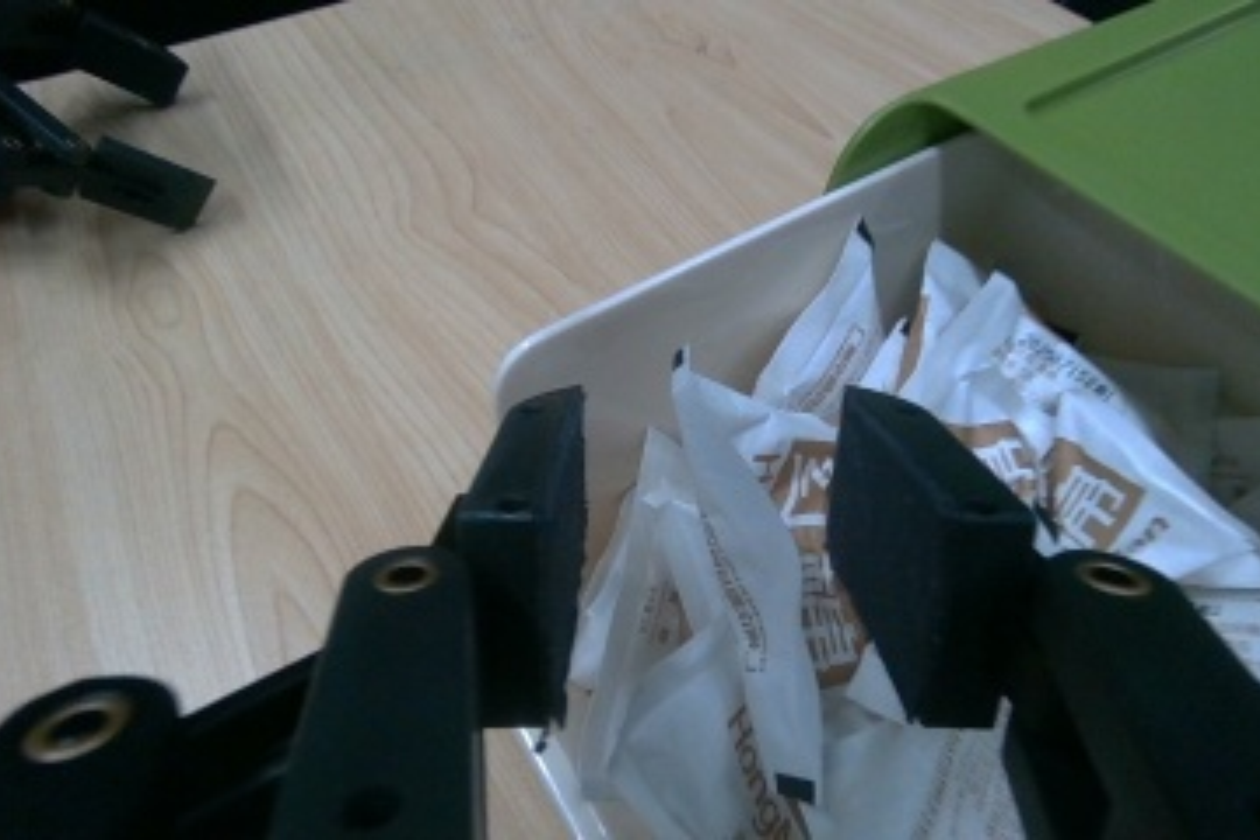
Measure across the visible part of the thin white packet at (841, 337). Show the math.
Physical size ≈ 1.5 cm
Endpoints: (804, 313), (868, 355)
Apparent size = √((868 - 804)² + (355 - 313)²) = 77 px
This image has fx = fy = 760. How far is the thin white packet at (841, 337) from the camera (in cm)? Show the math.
Distance = focal length · physical size / apparent size = 760 · 1.5 / 77 = 14.8 cm
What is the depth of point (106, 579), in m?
0.213
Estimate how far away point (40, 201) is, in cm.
30.8
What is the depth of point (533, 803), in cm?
17.9
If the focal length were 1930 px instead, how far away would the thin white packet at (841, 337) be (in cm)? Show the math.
Distance = focal length · physical size / apparent size = 1930 · 1.5 / 77 = 37.6 cm
